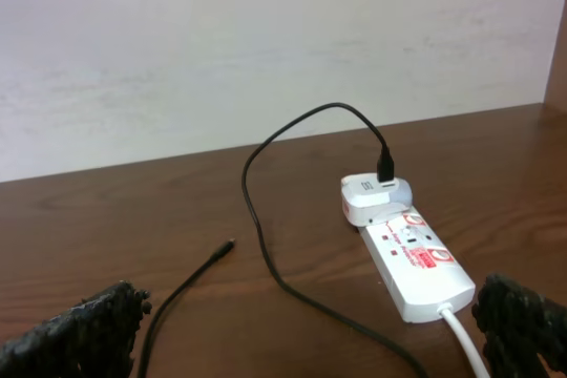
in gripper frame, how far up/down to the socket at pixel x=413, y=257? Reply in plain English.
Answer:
The up/down move of the end effector in its own frame that lines it up with the socket at pixel x=413, y=257 is 11.5 cm down.
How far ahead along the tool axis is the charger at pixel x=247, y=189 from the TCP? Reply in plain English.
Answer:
The charger at pixel x=247, y=189: 37.5 cm.
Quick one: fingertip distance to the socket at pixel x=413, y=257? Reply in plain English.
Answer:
About 23.9 cm straight-line.
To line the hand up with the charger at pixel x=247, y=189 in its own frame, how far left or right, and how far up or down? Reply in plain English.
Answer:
You'd move 7.8 cm to the left and 13.6 cm down.
